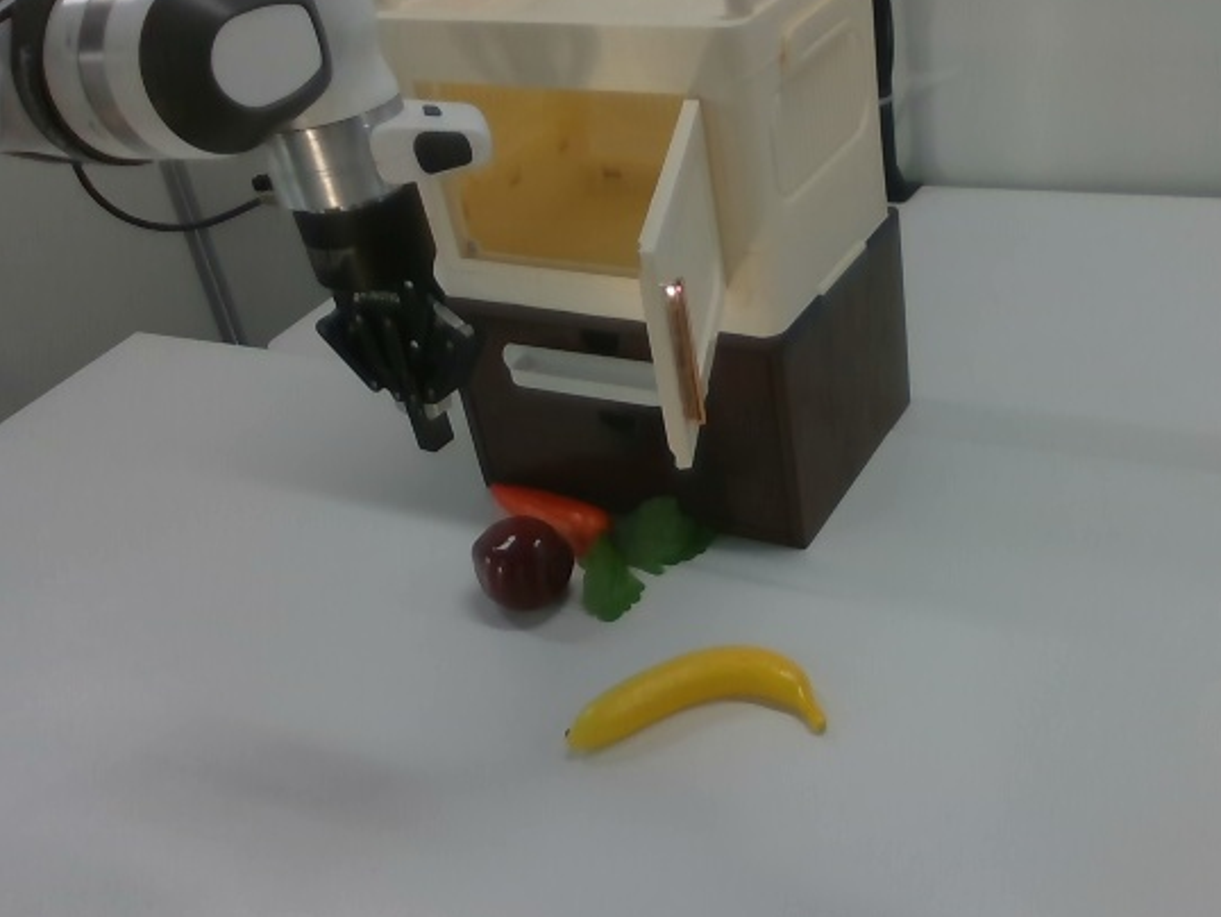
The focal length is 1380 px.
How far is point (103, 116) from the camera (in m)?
0.696
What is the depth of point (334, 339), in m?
0.901
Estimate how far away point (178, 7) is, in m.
0.668
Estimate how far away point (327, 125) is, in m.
0.771
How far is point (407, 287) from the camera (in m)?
0.839
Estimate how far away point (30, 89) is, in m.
0.709
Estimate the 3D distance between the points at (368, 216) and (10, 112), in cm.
19.1
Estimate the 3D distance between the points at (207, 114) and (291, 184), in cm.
10.8
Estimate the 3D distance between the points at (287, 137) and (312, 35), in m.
0.071
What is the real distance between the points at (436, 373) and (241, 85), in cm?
22.7
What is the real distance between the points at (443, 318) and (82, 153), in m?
0.217
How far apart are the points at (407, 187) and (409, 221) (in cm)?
3.1
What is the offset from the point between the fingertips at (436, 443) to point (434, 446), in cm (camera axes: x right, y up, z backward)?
0.1, -0.2, 1.2
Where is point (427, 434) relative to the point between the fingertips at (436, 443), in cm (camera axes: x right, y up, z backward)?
-0.2, 0.6, 1.8
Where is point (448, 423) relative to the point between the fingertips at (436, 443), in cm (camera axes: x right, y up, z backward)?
1.0, 1.3, 1.4
